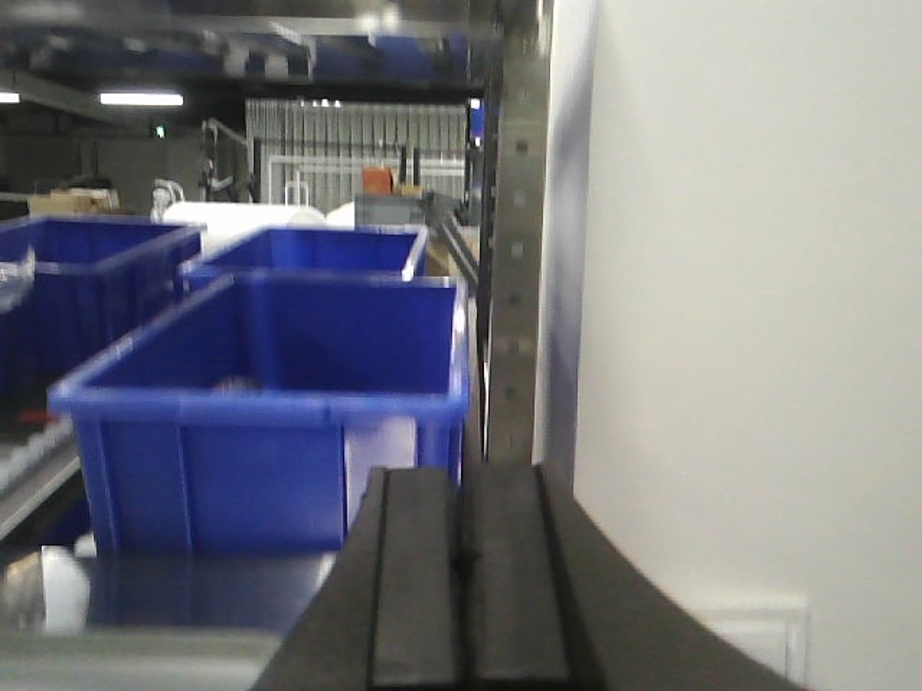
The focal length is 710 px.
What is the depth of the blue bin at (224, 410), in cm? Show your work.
Physical size ~ 33.2 cm
Endpoints: (52, 408), (464, 415)
Size in pixels = sqrt((464 - 52)**2 + (415 - 408)**2) = 412 px
Distance from the camera = focal length * physical size / size in pixels = 710 * 33.2 / 412 = 57.2 cm
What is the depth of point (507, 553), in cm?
9.0
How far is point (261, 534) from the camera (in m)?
0.63
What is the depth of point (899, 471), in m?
0.81
